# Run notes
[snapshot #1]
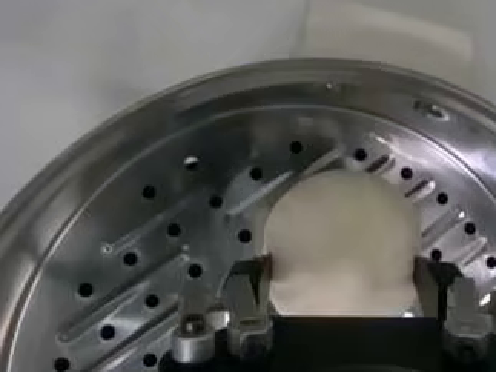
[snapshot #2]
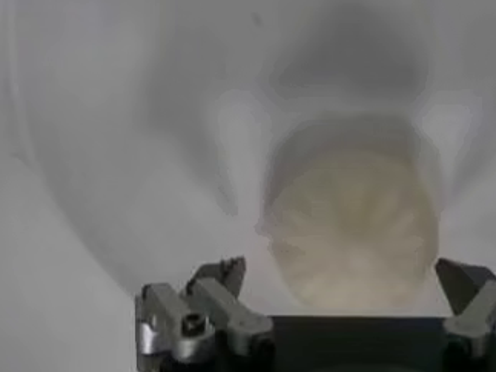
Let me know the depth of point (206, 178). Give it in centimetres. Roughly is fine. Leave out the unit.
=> 26
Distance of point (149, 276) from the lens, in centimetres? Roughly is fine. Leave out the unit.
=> 25
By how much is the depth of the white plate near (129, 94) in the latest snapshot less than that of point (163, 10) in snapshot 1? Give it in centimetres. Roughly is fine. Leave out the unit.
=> 17
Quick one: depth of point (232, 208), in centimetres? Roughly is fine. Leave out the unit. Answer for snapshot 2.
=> 26
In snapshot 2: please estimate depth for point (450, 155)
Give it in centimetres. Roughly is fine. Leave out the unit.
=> 25
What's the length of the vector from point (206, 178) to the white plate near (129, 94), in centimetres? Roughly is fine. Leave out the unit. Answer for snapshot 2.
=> 5
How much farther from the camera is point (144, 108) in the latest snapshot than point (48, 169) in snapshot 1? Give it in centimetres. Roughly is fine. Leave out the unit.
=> 5
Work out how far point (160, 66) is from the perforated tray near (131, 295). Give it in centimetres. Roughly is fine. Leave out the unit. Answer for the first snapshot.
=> 22
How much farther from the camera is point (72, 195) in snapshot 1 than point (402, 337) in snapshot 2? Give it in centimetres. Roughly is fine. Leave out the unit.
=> 7
